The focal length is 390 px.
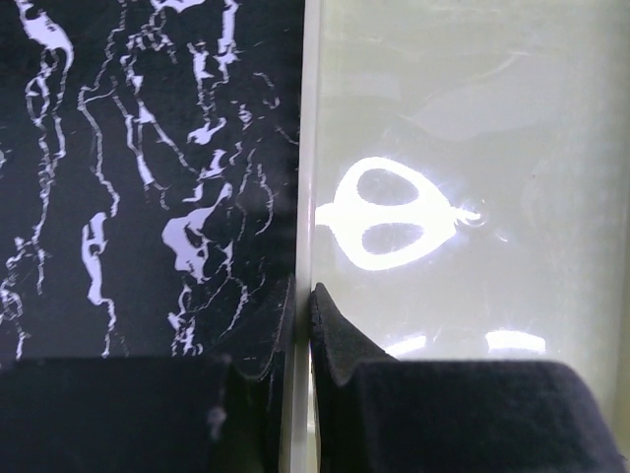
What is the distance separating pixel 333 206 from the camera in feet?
0.722

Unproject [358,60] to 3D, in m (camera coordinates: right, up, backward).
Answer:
(0.028, 0.100, -0.215)

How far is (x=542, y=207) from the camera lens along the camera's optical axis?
0.225m

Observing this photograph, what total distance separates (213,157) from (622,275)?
0.253 meters

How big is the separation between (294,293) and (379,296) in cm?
10.9

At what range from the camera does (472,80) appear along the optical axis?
21.8cm

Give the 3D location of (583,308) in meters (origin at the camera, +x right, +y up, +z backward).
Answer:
(0.166, -0.042, -0.229)

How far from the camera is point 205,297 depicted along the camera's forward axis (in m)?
0.222

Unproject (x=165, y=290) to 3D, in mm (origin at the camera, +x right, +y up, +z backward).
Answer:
(-81, -29, -220)

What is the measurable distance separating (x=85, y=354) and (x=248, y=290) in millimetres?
101

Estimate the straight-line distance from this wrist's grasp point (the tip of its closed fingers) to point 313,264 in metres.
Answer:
0.072

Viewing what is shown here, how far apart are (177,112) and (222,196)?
0.053m

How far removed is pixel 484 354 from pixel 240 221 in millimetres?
165

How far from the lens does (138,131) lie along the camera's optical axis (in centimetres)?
21.5

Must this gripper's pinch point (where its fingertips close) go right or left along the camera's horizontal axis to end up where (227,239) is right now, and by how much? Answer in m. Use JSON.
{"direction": "left", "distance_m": 0.044}

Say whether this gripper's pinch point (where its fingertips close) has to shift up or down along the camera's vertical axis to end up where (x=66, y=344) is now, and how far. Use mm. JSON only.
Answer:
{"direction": "down", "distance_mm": 42}

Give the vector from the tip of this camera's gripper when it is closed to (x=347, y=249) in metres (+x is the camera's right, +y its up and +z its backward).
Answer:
(0.025, 0.013, -0.072)

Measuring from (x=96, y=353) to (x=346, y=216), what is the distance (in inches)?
6.43

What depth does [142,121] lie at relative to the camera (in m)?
0.215

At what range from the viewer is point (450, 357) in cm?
22.9

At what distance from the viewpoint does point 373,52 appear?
215mm

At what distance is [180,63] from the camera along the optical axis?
0.215 m
